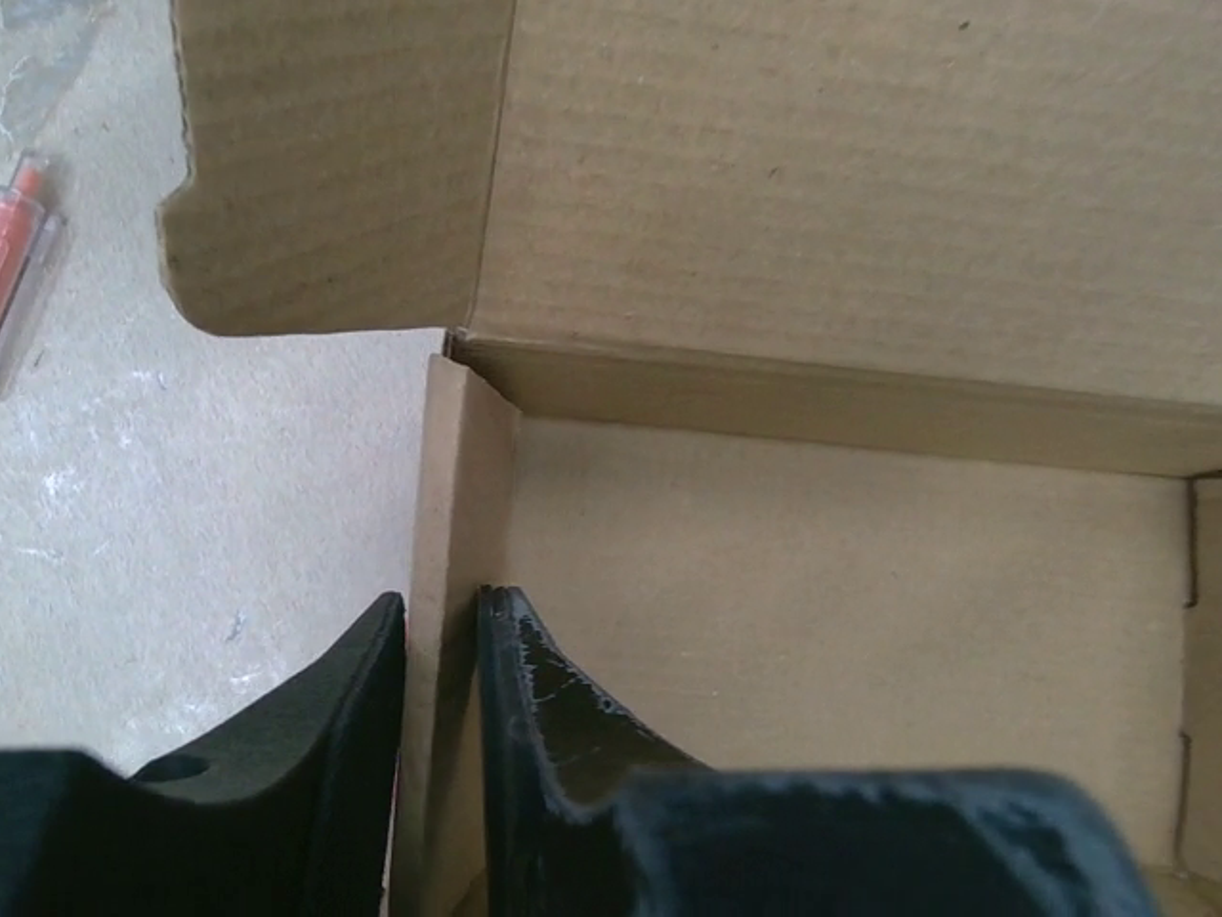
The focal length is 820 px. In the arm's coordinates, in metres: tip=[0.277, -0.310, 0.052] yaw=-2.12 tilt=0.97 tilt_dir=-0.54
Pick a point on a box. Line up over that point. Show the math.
Box: at (841, 256)
Where the gripper would land: (453, 600)
Offset right in the image ≈ 0.056 m
Offset up in the image ≈ 0.048 m
Image right, in the arm's axes = (cos(yaw), sin(yaw)) = (cos(-2.12), sin(-2.12)) = (-0.522, -0.853)
Image up, in the arm's axes = (-sin(yaw), cos(yaw)) = (0.853, -0.522)
Move = offset right × image right + offset up × image up = 0.056 × (-0.522, -0.853) + 0.048 × (0.853, -0.522) = (0.012, -0.073) m
Target = tip + move = (0.277, -0.310) + (0.012, -0.073) = (0.289, -0.383) m
Distance to move = √(0.012² + (-0.073)²) = 0.074 m
Already lined up (within 0.02 m)? 0.074 ≥ 0.02, so no
